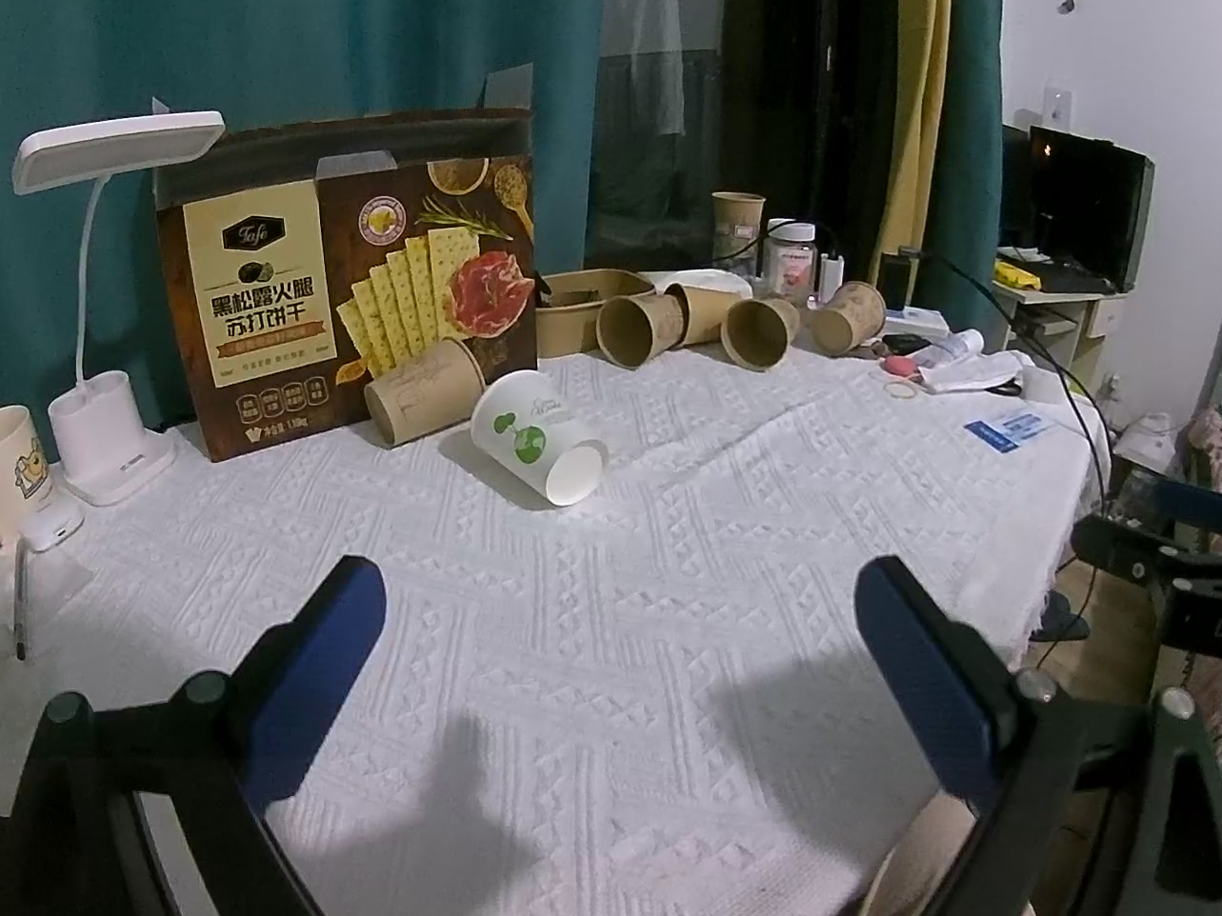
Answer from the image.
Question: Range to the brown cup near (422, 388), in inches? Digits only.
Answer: 17.3

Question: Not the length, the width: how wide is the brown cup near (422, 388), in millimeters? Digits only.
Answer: 61

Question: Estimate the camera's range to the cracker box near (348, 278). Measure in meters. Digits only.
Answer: 0.433

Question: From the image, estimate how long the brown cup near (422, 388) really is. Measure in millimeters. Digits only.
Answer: 98

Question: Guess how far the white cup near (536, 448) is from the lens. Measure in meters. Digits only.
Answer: 0.374

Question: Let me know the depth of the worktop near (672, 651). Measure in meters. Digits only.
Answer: 0.282

